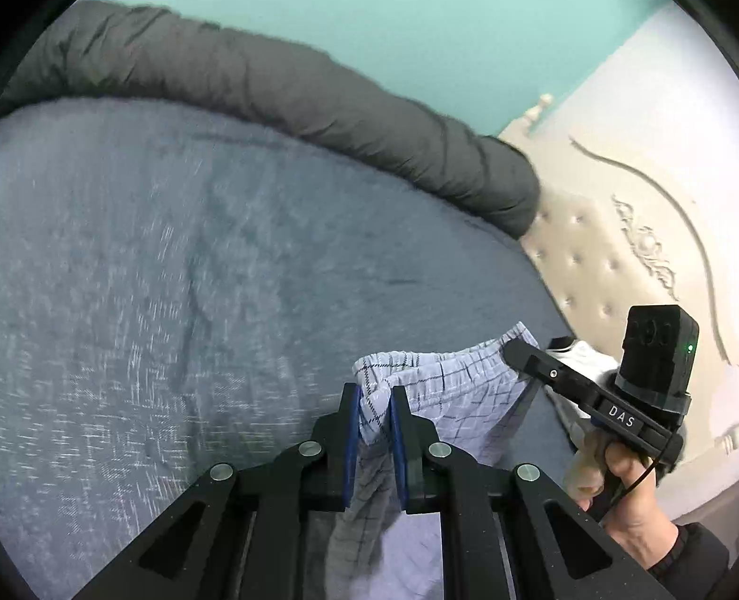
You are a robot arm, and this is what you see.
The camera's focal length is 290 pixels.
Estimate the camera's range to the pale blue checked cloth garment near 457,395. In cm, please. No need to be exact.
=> 16 cm.
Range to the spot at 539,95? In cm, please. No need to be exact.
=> That's 82 cm.
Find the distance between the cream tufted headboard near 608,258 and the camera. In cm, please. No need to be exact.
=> Its depth is about 66 cm.
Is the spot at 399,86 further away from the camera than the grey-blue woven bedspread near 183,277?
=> Yes.
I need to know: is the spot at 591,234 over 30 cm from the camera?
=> Yes.
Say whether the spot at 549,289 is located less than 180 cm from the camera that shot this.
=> Yes.
